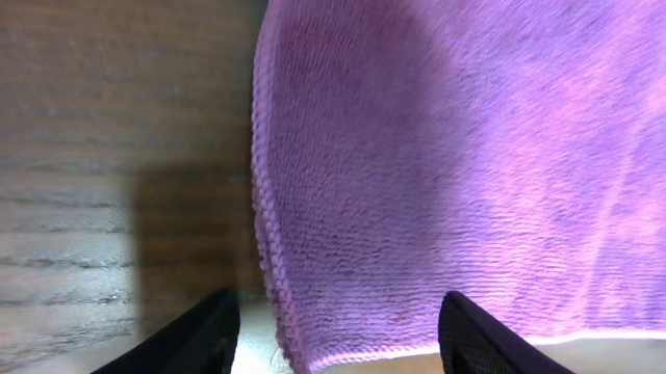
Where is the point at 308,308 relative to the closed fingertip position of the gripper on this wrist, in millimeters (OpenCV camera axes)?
(-7, 1, 2)

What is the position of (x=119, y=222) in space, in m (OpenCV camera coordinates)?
(-0.055, 0.009, 0.086)

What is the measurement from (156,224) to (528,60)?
0.408 ft

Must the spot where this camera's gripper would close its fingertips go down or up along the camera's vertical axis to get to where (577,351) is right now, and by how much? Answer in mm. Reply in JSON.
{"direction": "down", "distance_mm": 39}

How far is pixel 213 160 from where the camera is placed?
91 millimetres

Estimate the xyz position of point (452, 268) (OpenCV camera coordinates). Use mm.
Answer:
(39, 27, 114)

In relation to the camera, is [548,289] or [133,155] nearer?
[133,155]

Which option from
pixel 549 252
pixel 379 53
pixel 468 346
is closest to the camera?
pixel 468 346

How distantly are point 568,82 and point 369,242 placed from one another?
0.298 feet

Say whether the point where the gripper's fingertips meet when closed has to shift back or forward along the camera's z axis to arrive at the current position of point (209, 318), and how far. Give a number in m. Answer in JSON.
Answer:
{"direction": "back", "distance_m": 0.019}

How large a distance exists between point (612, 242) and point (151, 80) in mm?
178

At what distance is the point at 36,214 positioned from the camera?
80 millimetres

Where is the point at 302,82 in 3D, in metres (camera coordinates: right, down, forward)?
(-0.009, -0.029, 0.091)

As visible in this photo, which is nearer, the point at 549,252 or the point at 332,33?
the point at 332,33

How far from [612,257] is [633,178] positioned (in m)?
0.034

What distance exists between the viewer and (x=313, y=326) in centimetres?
9.8

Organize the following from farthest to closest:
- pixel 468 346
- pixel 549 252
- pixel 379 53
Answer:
pixel 549 252
pixel 379 53
pixel 468 346

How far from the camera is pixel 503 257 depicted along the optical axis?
0.119m

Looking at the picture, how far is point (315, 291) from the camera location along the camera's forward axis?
0.098 metres

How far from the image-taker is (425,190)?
4.24 inches

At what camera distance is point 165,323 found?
0.303 feet

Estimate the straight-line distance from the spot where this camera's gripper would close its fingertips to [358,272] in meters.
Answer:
0.013

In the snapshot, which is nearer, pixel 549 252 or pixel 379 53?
pixel 379 53

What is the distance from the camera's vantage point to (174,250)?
91 mm

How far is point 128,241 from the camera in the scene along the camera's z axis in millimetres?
87

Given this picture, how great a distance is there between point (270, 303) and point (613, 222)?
14.1 centimetres

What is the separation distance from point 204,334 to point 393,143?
71 millimetres
